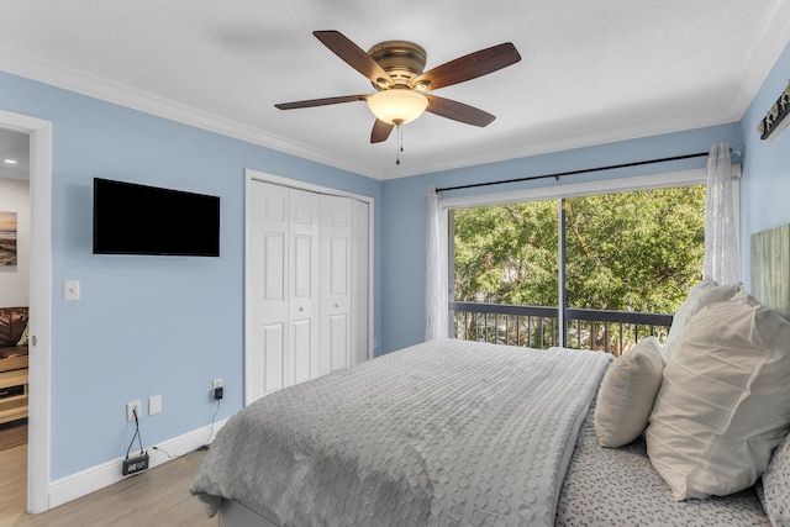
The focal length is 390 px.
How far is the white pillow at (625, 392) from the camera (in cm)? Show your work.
Endpoints: (648, 337), (611, 448)
Real size: about 38.2 cm
Size in pixels = sqrt((648 - 611)^2 + (448 - 337)^2) = 117 px
Distance = focal length * real size / size in pixels = 390 * 38.2 / 117 = 127.3 cm
